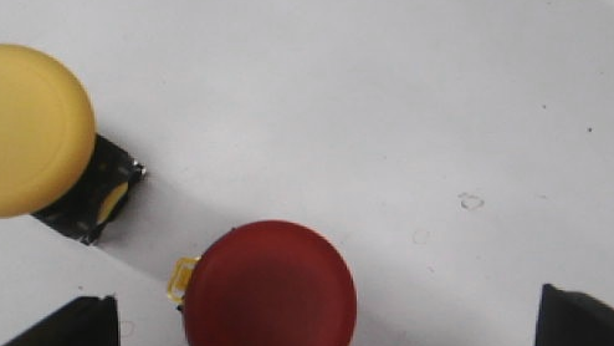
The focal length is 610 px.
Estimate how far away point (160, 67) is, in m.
0.216
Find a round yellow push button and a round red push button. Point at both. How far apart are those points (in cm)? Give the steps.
Round yellow push button: pixel (8, 130), depth ≈ 13.2 cm
Round red push button: pixel (271, 306), depth ≈ 13.4 cm
Offset in the image plane ≈ 6.8 cm
Depth offset = 13.4 - 13.2 = 0.2 cm
Distance = √(offset in the image plane² + depth offset²) = √(6.8² + 0.2²) = 6.8 cm
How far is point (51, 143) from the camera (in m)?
0.133
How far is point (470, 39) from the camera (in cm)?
23.7
